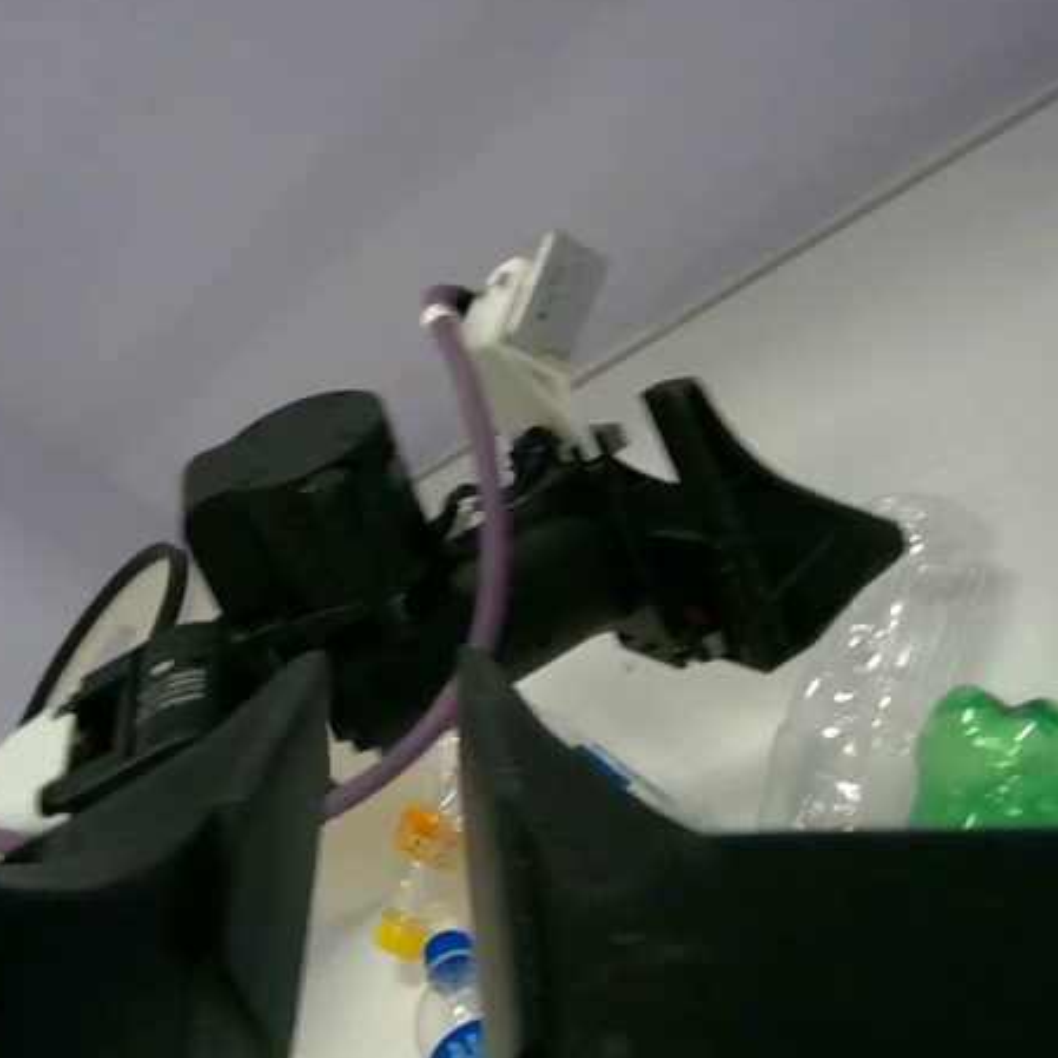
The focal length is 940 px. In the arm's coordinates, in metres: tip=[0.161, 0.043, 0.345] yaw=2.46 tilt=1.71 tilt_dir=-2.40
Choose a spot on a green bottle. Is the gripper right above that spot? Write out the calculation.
Green bottle: at (997, 766)
Spot straight below the gripper: right of the image
Offset right in the image: about 0.028 m (measured parallel to the ground, though from here the point appears left of the landing spot)
Offset up in the image: about 0.112 m
Image right, in the arm's axes = (cos(yaw), sin(yaw)) = (cos(2.46), sin(2.46)) = (-0.777, 0.630)
Image up, in the arm's axes = (-sin(yaw), cos(yaw)) = (-0.630, -0.777)
Move = offset right * image right + offset up * image up = 0.028 * (-0.777, 0.630) + 0.112 * (-0.630, -0.777) = (-0.092, -0.069) m
Target = tip + move = (0.161, 0.043) + (-0.092, -0.069) = (0.069, -0.026) m
Distance to move = sqrt((-0.092)^2 + (-0.069)^2) = 0.115 m
Lined up (within 0.02 m)? 0.115 >= 0.02, so no
